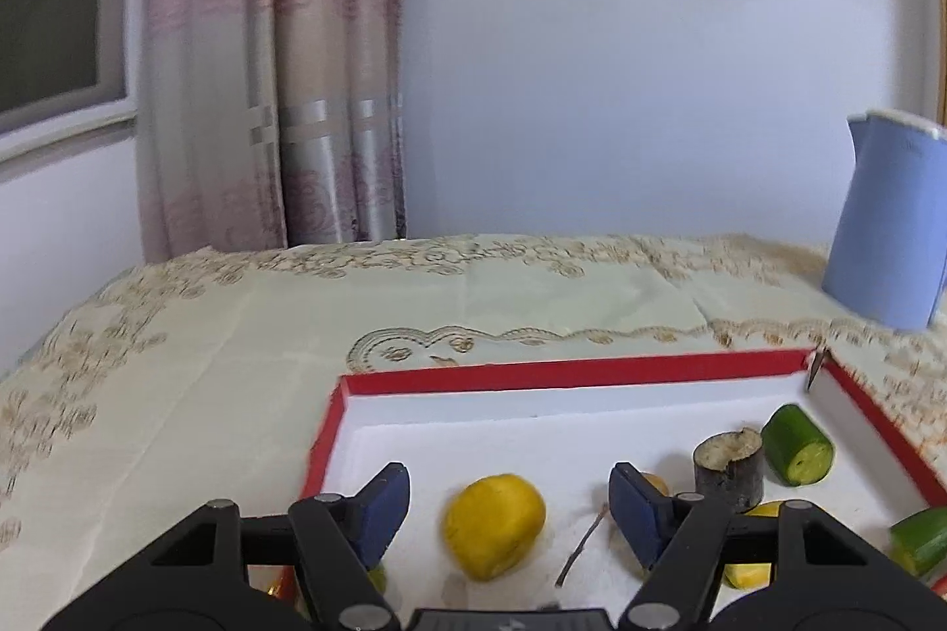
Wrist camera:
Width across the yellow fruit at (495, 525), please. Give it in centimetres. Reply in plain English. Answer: About 5 centimeters, judging by the image.
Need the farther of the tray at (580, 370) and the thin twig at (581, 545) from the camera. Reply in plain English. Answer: My answer is the tray.
